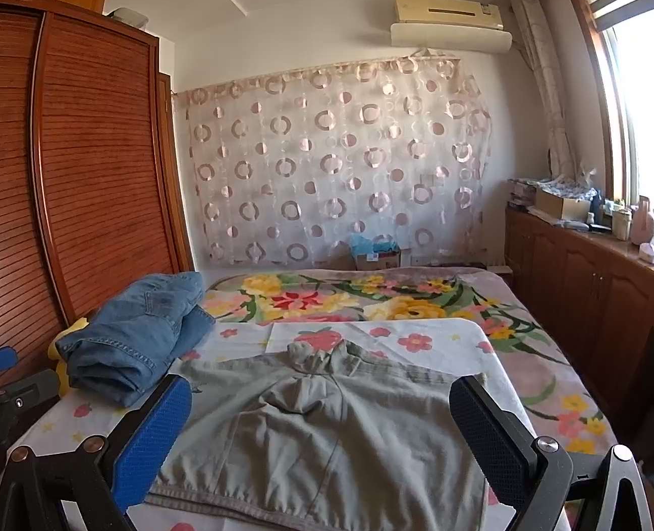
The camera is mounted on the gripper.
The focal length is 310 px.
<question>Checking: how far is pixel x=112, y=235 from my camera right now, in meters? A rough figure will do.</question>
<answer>approximately 1.07 meters</answer>
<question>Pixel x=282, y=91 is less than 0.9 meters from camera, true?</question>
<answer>no</answer>
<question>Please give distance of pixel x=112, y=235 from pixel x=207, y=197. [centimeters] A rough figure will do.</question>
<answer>approximately 142 centimeters</answer>
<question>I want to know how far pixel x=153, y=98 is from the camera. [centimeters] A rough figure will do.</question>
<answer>approximately 125 centimeters</answer>
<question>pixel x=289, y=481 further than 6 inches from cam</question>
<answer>yes</answer>
